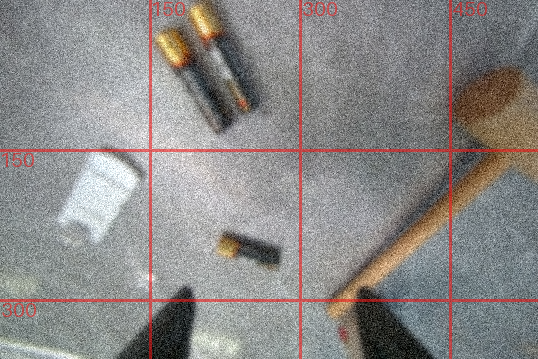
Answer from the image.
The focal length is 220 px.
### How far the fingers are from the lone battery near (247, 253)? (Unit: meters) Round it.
approx. 0.05 metres

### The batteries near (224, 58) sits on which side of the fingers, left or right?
left

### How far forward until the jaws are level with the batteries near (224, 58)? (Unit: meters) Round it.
approx. 0.04 metres

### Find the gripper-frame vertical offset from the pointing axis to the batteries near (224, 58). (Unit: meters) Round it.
up: 0.09 metres

